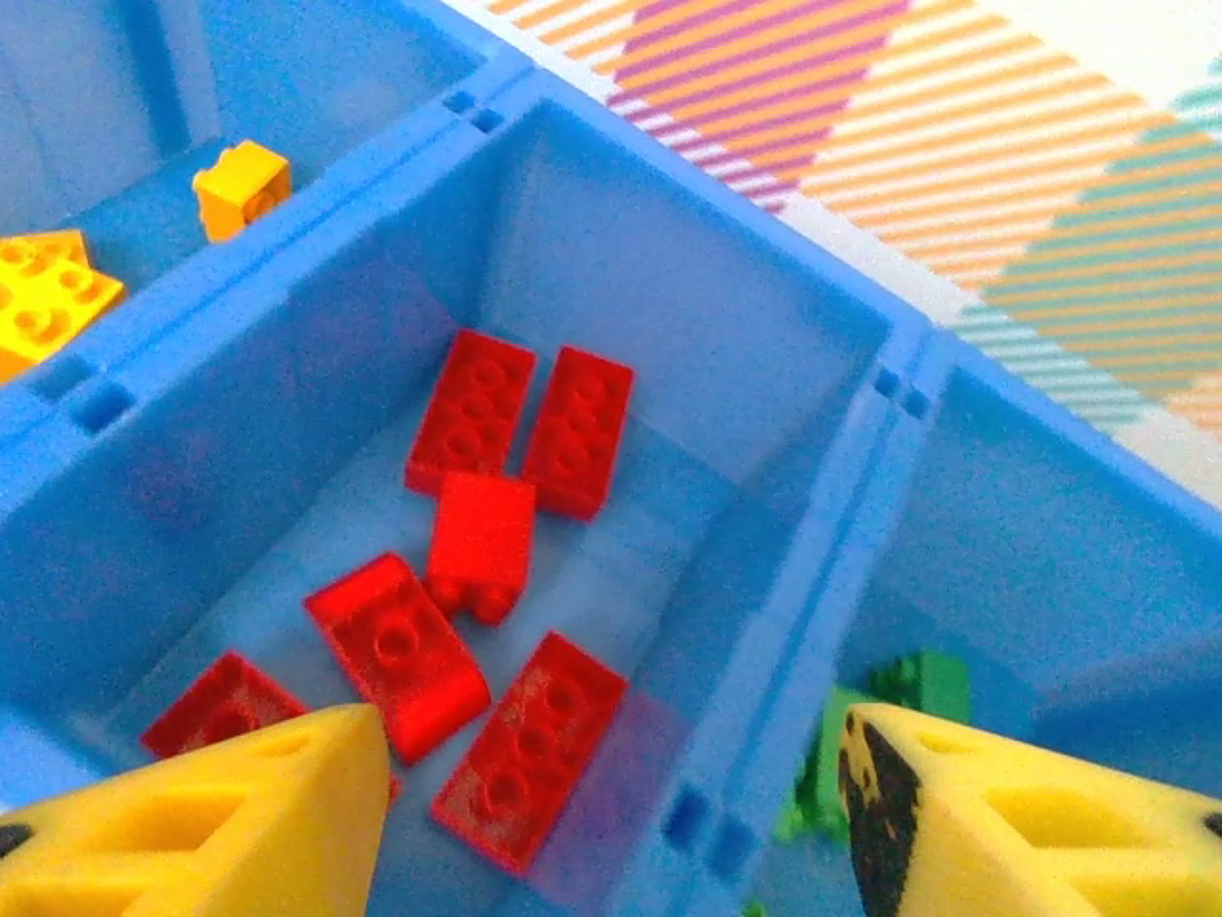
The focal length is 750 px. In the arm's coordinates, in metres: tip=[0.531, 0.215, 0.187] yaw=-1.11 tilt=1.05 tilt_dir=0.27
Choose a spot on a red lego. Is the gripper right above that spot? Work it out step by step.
Red lego: pixel (503, 801)
Where the gripper would land: (446, 857)
Error right in the image ~ 0.012 m
Error up in the image ~ 0.014 m
Image right, in the arm's axes = (cos(yaw), sin(yaw)) = (cos(-1.11), sin(-1.11)) = (0.445, -0.896)
Image up, in the arm's axes = (-sin(yaw), cos(yaw)) = (0.896, 0.445)
Move = error right * image right + error up * image up = 0.012 * (0.445, -0.896) + 0.014 * (0.896, 0.445) = (0.018, -0.005) m
Target = tip + move = (0.531, 0.215) + (0.018, -0.005) = (0.549, 0.210) m
Distance to move = sqrt(0.018**2 + (-0.005)**2) = 0.019 m
Lined up (within 0.02 m)? 0.019 < 0.02, so yes
